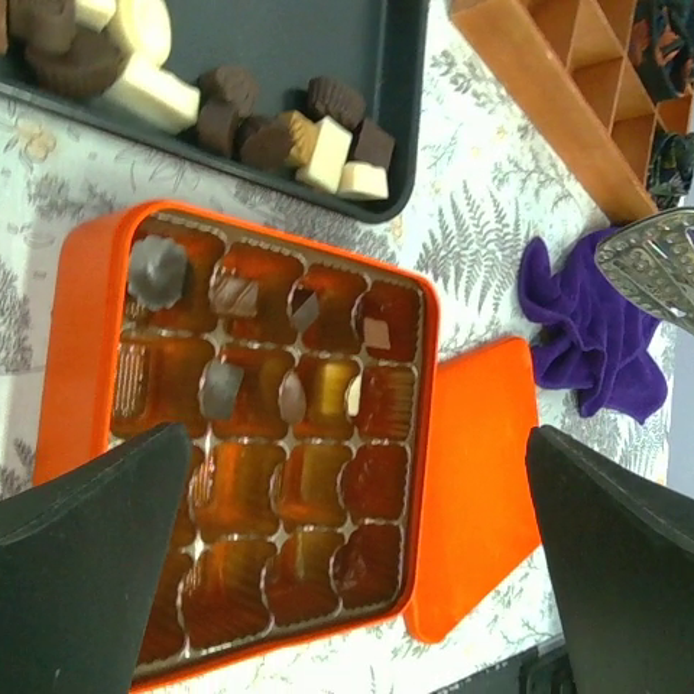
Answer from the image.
[request] Were the orange lid dragged directly away from the gripper, would it drift right or left in this view?
[reply] Right.
[request] Using clock directions with 12 straight ahead, is the orange lid nearer 3 o'clock or 9 o'clock for someone behind the camera facing the same way?
[reply] 3 o'clock.
